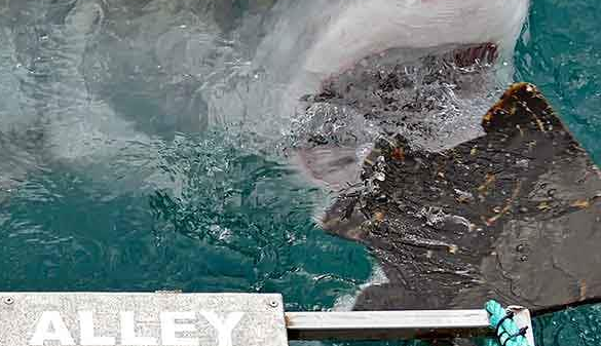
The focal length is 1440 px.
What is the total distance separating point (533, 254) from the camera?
409cm

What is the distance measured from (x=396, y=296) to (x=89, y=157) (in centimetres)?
129

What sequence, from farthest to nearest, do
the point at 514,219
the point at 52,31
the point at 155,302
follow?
the point at 52,31 > the point at 514,219 > the point at 155,302

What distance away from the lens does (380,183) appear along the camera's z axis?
15.5 ft

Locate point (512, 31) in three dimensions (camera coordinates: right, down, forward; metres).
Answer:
(0.67, -0.45, 4.62)

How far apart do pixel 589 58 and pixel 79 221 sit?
82.7 inches

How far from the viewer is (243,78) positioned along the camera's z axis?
16.1 feet

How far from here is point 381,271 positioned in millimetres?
4548

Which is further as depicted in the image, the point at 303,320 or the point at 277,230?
the point at 277,230

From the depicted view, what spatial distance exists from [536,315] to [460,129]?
938 mm

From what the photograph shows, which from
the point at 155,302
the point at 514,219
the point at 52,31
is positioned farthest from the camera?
the point at 52,31

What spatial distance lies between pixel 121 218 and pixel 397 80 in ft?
3.48

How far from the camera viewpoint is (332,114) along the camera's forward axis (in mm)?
4771

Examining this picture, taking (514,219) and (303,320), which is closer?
(303,320)

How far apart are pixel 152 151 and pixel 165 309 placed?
1.79 m

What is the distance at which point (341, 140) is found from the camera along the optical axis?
480 cm

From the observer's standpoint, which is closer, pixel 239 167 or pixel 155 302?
pixel 155 302

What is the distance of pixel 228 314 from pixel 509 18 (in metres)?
1.72

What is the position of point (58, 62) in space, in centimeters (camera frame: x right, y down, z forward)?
(-86, -39, 503)

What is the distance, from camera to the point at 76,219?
195 inches

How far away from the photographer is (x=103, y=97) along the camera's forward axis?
4.98 metres

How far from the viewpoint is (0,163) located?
498cm

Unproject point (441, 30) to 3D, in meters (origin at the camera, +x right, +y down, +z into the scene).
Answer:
(0.44, -0.44, 4.50)
